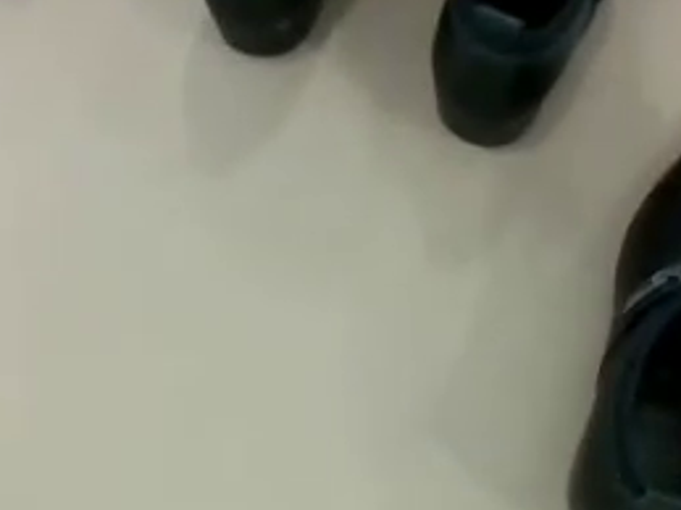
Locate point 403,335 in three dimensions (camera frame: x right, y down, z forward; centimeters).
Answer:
(3.4, 4.3, 51.6)

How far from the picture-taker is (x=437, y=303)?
0.521 meters

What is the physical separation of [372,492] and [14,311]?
0.228m

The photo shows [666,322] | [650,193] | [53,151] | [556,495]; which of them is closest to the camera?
[666,322]

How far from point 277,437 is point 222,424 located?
0.101 feet

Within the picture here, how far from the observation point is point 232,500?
0.487 meters

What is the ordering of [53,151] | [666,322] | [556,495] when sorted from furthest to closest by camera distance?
[53,151] > [556,495] > [666,322]

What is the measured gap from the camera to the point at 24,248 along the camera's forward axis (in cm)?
54.1

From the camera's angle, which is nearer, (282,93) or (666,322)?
(666,322)

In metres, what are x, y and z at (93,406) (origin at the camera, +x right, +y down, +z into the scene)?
(-0.135, 0.082, 0.507)

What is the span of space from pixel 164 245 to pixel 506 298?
0.194 metres

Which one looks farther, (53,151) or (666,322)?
(53,151)

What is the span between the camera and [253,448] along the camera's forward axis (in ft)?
1.630

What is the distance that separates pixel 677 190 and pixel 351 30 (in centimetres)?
22.0

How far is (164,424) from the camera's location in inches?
19.79

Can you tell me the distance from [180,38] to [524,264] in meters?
0.253

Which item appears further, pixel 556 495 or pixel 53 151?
pixel 53 151

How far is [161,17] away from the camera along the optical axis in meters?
0.593

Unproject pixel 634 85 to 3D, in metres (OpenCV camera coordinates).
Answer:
(0.180, -0.107, 0.565)

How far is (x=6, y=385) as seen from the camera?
1.683ft

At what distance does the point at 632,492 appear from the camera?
399 millimetres

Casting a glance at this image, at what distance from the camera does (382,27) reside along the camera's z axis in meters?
0.584

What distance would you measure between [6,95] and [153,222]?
0.451 ft
